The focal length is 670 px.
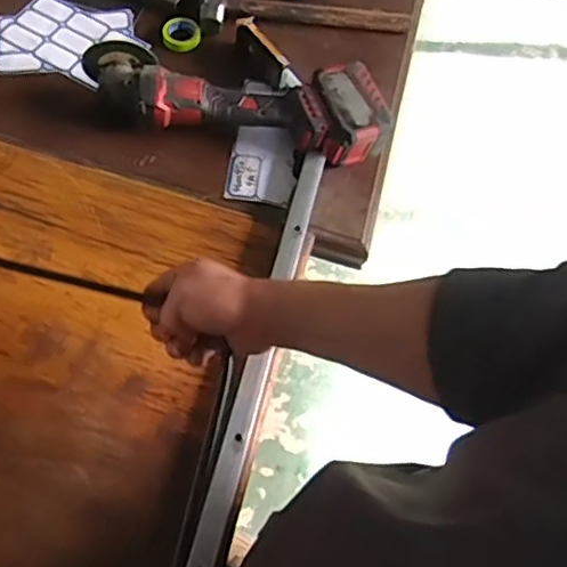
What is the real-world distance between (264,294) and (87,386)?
271 millimetres

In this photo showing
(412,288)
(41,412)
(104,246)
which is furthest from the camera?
(104,246)

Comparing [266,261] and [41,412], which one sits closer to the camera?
[41,412]

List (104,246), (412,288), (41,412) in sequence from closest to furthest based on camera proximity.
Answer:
(412,288), (41,412), (104,246)

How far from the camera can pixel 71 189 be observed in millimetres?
821

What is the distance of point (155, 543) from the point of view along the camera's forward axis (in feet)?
2.259

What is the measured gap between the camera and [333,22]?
100.0cm

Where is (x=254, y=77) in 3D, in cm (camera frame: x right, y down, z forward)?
(-4.2, -29.7, 94.7)

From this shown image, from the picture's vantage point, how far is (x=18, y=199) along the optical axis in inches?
31.73

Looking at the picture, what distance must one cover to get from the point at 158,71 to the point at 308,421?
0.912 meters

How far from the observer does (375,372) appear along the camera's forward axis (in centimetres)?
57.7

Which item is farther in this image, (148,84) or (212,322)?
(148,84)

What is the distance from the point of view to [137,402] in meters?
0.731

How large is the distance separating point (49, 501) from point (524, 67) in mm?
1922

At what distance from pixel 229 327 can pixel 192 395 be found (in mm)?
181

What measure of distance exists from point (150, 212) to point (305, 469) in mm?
839

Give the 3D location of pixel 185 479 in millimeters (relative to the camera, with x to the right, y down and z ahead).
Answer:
(-104, 199, 705)

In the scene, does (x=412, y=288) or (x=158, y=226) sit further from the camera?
(x=158, y=226)

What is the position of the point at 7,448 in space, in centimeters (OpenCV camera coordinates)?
(-29.2, 17.5, 68.6)

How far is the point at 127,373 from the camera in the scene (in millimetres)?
742

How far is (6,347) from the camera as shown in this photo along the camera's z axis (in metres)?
0.726

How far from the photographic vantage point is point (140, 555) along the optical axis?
682 mm

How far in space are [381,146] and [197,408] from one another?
0.402 m
